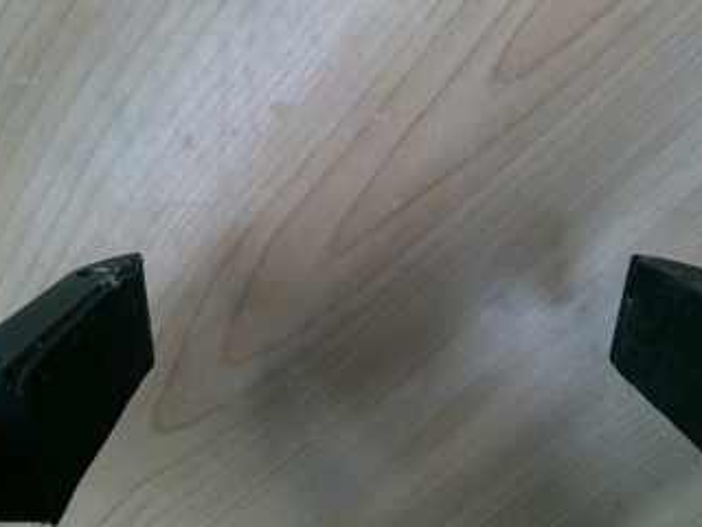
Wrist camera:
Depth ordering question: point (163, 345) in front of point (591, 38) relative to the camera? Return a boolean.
False
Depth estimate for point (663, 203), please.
0.105m
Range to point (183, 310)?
0.117m
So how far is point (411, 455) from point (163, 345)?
0.070m
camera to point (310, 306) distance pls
0.115m
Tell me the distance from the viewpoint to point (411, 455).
0.124m
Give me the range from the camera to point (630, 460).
0.122m
